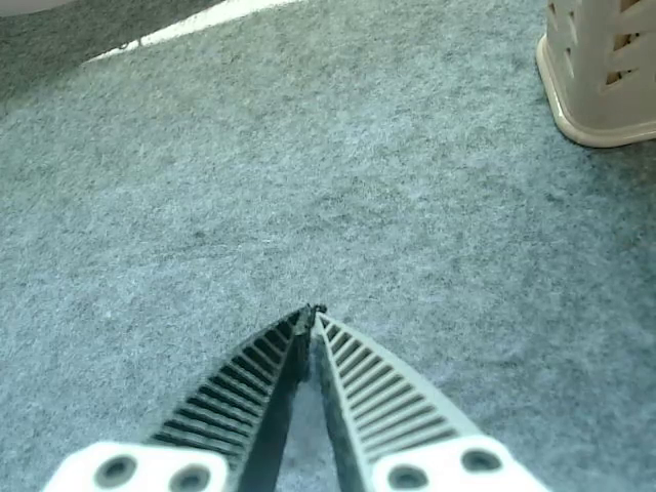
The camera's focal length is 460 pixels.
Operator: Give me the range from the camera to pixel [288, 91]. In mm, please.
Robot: 268 millimetres.
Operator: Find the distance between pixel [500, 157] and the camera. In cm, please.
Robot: 19.9 centimetres.
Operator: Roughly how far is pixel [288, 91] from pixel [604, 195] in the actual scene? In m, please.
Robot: 0.172 metres.
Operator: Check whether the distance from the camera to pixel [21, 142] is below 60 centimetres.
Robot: Yes.
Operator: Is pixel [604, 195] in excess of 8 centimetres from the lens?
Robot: Yes.
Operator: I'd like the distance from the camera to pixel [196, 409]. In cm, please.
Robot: 9.0 centimetres.
